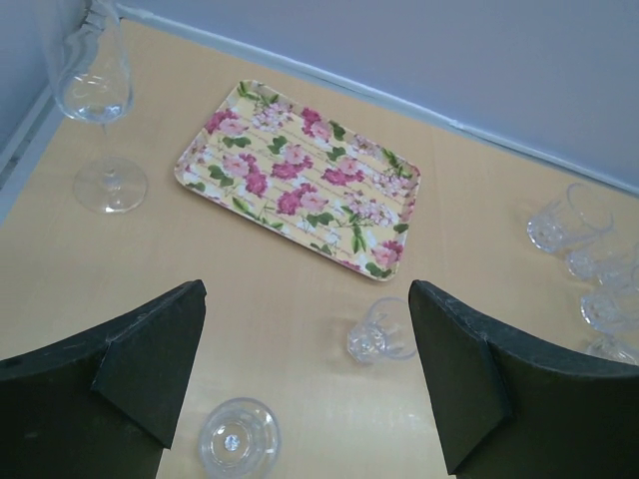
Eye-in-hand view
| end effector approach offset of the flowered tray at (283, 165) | 327 mm |
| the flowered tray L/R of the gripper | left |
